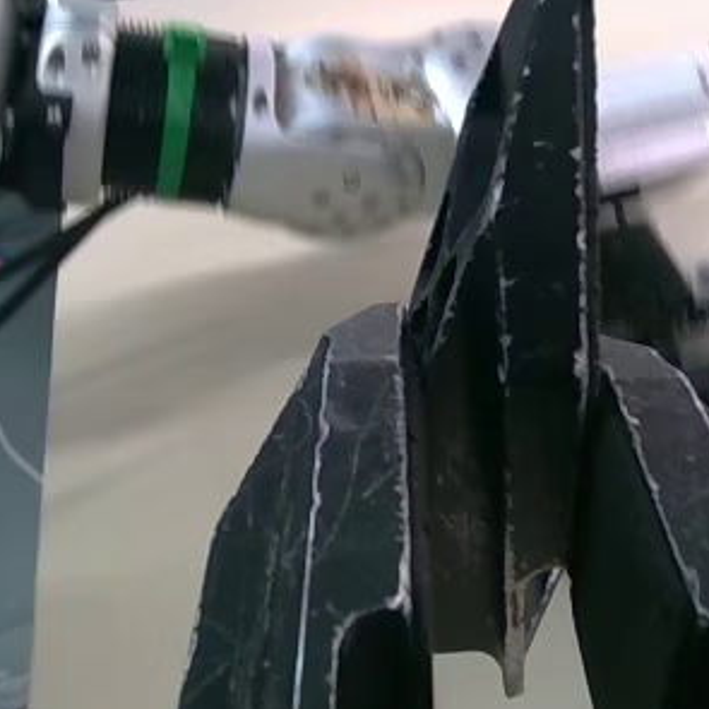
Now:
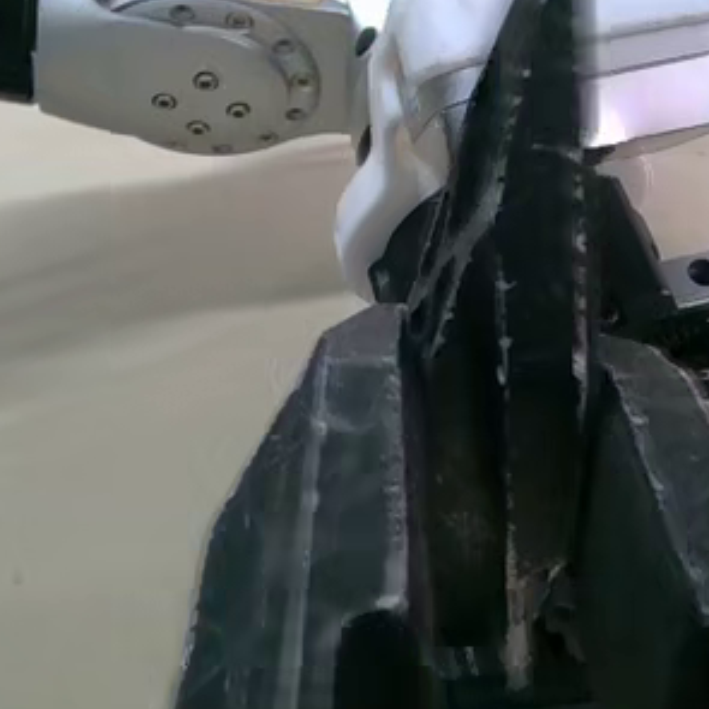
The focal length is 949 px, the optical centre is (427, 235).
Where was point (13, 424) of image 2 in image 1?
[205, 437]
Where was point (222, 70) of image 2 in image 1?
[362, 176]
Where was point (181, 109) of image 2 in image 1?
[331, 204]
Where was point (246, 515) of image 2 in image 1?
on the gripper
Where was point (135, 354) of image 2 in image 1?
[287, 384]
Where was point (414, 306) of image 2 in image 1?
on the gripper
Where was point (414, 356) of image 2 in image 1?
on the gripper
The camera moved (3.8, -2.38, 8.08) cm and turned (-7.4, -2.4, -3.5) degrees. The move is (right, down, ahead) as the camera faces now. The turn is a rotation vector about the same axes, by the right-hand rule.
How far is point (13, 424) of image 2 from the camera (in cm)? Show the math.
In image 1: (205, 437)
Lens distortion: small
With the camera's turn undone = (205, 437) rotated by (7.4, 2.4, 3.5) degrees = (242, 298)
Disparity in x = 242 - 13 = 229 px
Pixels from centre = 242 - 427 = -185 px
Depth = (focal length * move right - pixels from centre * move ahead) / disparity = (949 * 3.8 - (-185) * 8.08) / 229 = (3606.2 - (-1494.8)) / 229 = 5101 / 229 = 22.3 cm
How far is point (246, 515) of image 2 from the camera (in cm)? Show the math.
In image 1: it moves with the camera, so can't triangulate
Depth by eye: about 6.5 cm
